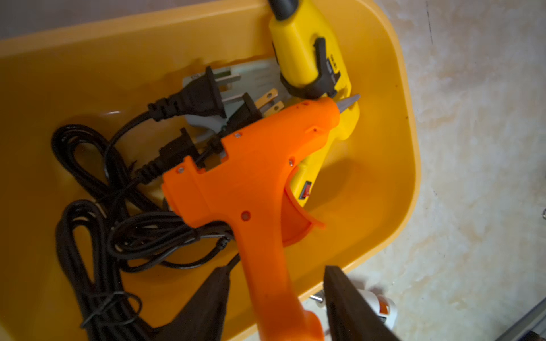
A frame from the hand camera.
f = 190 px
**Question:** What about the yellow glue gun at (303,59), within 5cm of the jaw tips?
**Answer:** No.

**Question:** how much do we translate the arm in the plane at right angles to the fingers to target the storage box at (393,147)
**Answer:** 9.6cm right, 3.2cm up.

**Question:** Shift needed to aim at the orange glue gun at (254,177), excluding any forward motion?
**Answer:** 1.0cm left, 4.3cm up.

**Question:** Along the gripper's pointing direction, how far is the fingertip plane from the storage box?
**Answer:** 8.5cm.

